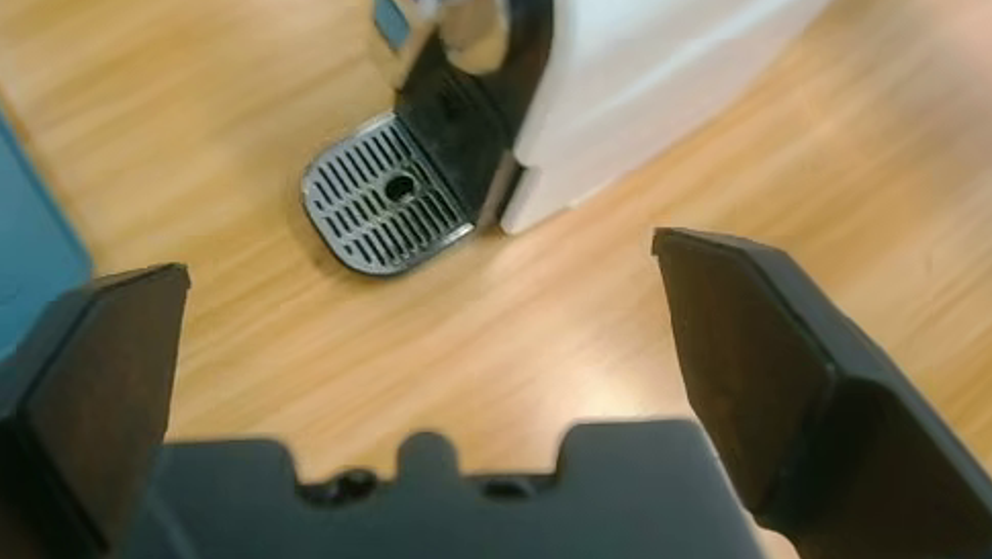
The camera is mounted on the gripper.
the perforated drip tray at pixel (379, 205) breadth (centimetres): 7.1
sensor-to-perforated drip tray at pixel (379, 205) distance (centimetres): 33.7
